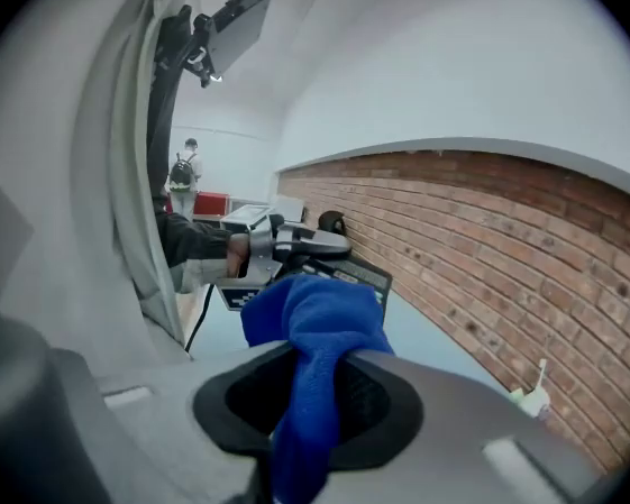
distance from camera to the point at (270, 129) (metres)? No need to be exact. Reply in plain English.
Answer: The point at (270, 129) lies at roughly 3.20 m from the camera.
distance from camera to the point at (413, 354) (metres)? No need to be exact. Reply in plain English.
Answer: The point at (413, 354) lies at roughly 0.44 m from the camera.
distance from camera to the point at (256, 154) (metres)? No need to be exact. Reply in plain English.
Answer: The point at (256, 154) lies at roughly 3.31 m from the camera.
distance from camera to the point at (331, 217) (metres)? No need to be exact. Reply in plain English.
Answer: The point at (331, 217) lies at roughly 1.15 m from the camera.
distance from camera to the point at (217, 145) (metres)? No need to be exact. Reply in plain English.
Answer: The point at (217, 145) lies at roughly 3.00 m from the camera.
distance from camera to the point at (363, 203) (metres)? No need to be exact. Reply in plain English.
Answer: The point at (363, 203) lies at roughly 1.08 m from the camera.
